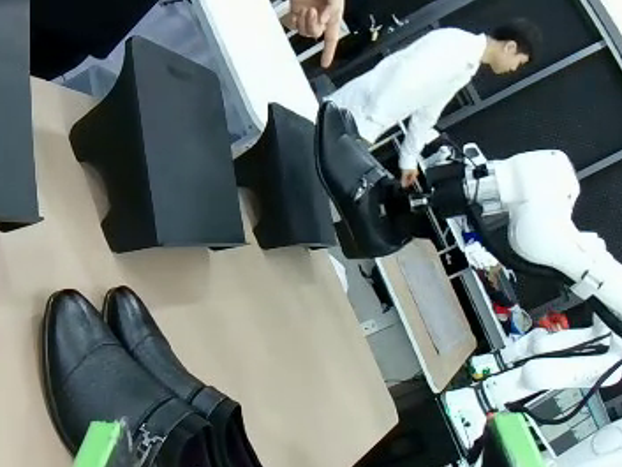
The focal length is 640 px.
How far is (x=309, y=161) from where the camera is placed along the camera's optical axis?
1.140 metres

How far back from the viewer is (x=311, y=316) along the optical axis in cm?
110.2

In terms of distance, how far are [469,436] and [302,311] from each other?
4.383 ft

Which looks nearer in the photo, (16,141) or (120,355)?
(16,141)

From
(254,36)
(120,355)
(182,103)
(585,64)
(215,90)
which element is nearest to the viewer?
(120,355)

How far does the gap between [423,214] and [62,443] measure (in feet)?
2.359

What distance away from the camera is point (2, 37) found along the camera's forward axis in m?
0.494

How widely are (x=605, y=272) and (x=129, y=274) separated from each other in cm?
66.2

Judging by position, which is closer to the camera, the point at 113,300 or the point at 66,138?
the point at 113,300

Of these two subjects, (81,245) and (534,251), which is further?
(534,251)

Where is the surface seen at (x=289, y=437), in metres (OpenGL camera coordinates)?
(-0.029, -0.278, -0.841)

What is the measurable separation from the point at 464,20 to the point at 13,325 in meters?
5.032

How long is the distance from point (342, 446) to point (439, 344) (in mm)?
1519

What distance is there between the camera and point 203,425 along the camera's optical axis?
514mm

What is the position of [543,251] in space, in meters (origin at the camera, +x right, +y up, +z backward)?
(0.344, -0.024, -0.903)

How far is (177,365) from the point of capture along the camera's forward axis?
589mm

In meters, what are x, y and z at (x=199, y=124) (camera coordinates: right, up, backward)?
(-0.141, 0.139, -0.796)

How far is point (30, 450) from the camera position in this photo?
458mm

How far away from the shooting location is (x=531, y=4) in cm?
471.8

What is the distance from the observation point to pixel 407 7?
508.7 cm

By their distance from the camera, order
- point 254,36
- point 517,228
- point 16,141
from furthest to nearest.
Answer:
point 254,36 → point 517,228 → point 16,141

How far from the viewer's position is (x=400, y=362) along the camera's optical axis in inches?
92.34

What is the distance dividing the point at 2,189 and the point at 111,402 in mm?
195
